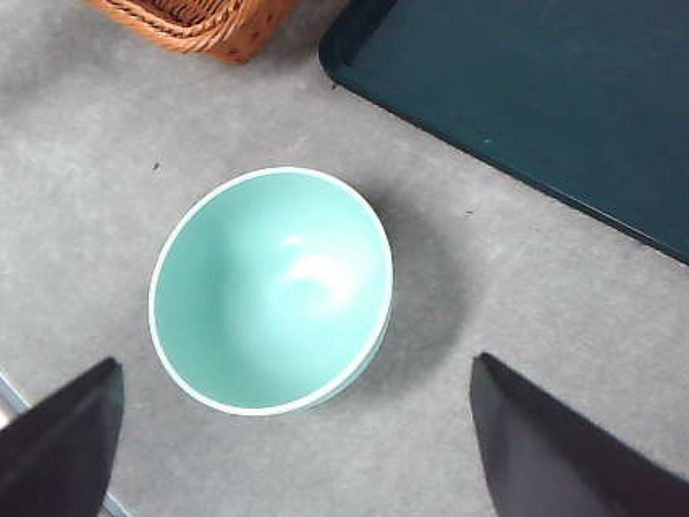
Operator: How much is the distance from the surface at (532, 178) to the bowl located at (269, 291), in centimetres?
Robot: about 15 centimetres
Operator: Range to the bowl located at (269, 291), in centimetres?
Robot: about 39 centimetres
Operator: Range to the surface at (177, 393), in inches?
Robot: about 15 inches
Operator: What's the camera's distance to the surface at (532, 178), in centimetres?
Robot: about 37 centimetres
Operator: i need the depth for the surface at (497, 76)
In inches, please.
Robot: about 16 inches
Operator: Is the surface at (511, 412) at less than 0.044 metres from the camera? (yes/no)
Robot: no
